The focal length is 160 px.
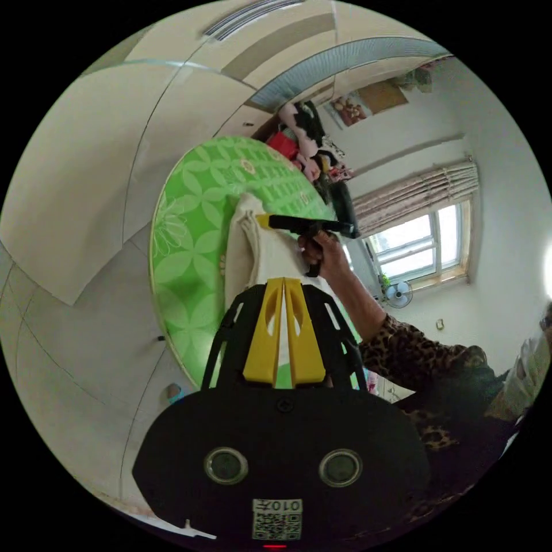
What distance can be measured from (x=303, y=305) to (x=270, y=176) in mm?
504

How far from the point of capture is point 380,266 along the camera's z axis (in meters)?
2.801

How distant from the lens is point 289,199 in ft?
1.675

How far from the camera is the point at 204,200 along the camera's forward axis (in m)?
0.246

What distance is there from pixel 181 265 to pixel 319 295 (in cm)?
18.4

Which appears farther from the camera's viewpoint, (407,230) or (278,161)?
(407,230)

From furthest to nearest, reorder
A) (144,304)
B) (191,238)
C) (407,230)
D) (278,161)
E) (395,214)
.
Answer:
1. (407,230)
2. (395,214)
3. (144,304)
4. (278,161)
5. (191,238)

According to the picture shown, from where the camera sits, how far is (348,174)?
5.392 ft

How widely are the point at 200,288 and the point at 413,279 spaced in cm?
385.6

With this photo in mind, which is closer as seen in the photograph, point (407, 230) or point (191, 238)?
point (191, 238)

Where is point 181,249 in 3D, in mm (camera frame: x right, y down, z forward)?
(-133, -45, 200)

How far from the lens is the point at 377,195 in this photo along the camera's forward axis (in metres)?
1.589

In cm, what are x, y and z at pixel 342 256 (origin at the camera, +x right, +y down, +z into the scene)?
(12.4, -4.8, 29.2)

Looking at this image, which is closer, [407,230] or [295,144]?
[295,144]

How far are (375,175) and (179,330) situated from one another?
7.682 ft

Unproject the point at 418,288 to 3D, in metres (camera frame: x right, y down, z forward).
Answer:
(2.895, 0.133, 2.565)

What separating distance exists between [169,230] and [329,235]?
26.1cm

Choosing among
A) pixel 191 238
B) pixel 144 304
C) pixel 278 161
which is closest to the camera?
pixel 191 238

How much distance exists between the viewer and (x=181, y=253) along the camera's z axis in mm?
198

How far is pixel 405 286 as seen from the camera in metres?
2.284

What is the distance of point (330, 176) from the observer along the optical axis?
5.610 feet

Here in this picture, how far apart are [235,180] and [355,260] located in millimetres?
2741

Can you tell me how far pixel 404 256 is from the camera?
96.55 inches
